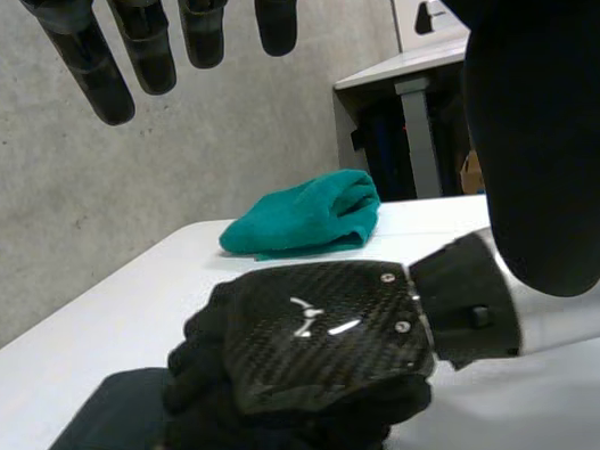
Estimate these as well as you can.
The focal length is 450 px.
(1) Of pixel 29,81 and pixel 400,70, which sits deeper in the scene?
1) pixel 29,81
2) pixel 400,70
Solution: 2
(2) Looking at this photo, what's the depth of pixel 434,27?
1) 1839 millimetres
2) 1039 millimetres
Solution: 1
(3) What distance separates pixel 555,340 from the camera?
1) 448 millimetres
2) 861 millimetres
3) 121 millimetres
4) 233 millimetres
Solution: 4
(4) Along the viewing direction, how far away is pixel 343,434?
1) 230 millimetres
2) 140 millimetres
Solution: 1
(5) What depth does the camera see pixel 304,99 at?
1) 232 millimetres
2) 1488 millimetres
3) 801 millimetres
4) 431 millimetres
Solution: 2
